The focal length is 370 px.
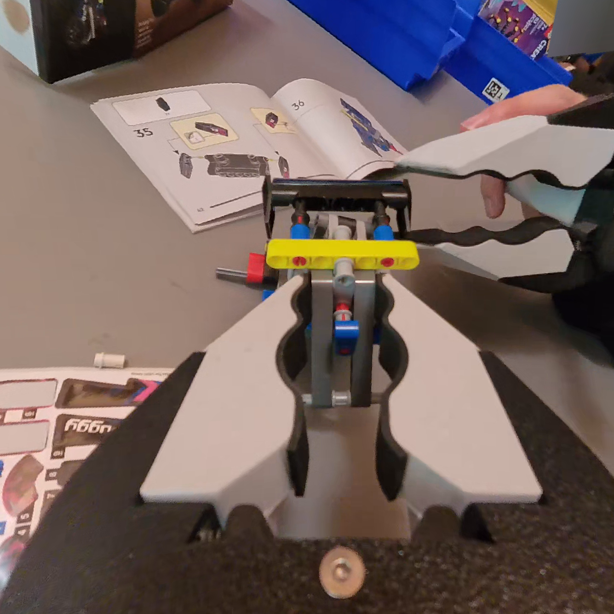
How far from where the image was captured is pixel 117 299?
171 mm

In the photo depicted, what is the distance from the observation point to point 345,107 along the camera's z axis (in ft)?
1.116

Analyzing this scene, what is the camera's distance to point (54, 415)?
138 mm

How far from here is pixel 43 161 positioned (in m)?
0.199

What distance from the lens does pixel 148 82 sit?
27.0cm

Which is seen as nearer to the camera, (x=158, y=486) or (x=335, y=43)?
(x=158, y=486)

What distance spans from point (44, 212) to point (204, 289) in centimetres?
7.6

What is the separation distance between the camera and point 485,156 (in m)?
0.149

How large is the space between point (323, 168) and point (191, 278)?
0.140m

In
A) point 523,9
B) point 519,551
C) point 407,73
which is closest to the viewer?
point 519,551

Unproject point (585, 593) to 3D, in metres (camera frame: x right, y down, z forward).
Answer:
(0.039, 0.040, 0.046)

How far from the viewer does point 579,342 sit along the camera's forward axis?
302 millimetres

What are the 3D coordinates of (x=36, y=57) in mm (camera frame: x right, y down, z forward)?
(-142, -132, 218)

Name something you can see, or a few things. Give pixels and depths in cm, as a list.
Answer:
- grey table (23, 234): 17.3 cm
- yellow beam (342, 254): 13.1 cm
- open instruction booklet (238, 144): 25.0 cm
- small white pin (110, 359): 15.2 cm

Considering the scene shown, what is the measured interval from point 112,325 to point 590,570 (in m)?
0.170

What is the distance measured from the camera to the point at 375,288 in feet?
0.424
